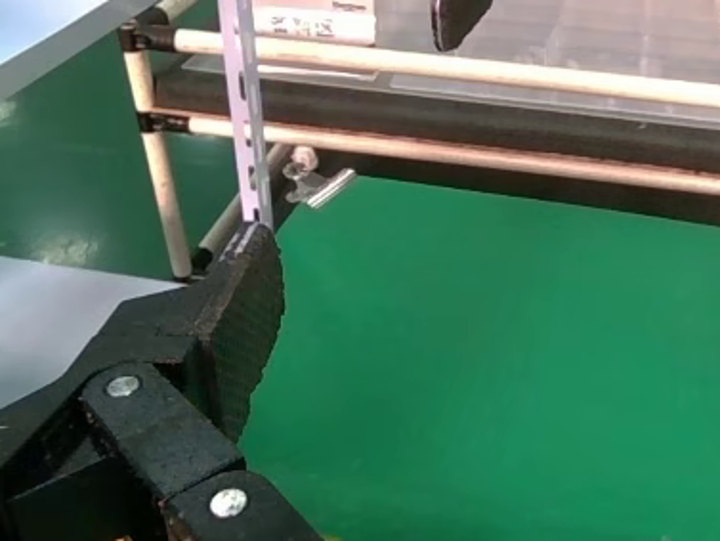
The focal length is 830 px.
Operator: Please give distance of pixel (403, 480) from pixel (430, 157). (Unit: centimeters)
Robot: 52.3
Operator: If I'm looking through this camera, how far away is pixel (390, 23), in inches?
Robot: 43.1
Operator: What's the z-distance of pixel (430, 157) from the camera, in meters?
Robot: 0.999
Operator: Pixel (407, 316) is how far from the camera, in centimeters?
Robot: 67.7
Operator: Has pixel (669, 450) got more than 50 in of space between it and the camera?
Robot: No
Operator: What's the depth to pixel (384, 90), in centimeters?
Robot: 103.4
